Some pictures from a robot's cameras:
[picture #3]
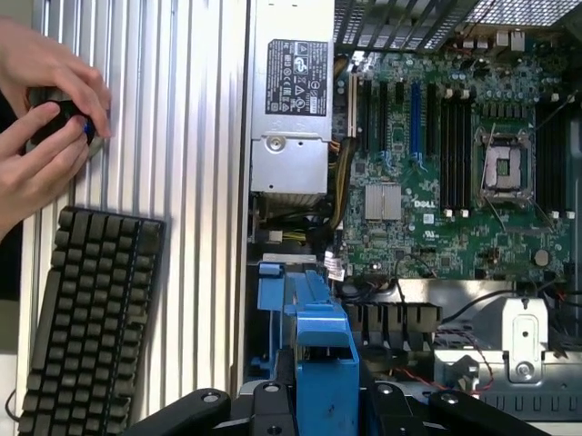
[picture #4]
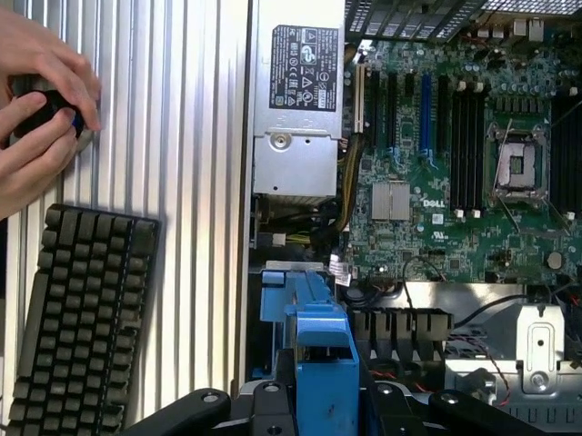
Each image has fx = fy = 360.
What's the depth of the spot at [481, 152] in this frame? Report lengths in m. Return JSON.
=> {"result_m": 0.416}
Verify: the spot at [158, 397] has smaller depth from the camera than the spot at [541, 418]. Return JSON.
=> {"result": false}
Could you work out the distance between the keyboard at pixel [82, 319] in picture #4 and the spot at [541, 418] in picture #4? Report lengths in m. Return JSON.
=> {"result_m": 0.474}
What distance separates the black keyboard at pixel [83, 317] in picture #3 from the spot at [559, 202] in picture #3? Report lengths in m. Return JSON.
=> {"result_m": 0.588}
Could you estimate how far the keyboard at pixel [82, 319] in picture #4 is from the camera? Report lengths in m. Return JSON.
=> {"result_m": 0.384}
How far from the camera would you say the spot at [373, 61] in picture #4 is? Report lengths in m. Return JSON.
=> {"result_m": 0.414}
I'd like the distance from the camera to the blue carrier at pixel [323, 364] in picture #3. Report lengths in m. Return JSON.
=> {"result_m": 0.105}
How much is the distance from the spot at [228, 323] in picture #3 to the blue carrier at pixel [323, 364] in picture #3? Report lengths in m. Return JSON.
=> {"result_m": 0.368}
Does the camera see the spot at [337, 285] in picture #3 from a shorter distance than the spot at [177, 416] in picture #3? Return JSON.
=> {"result": false}
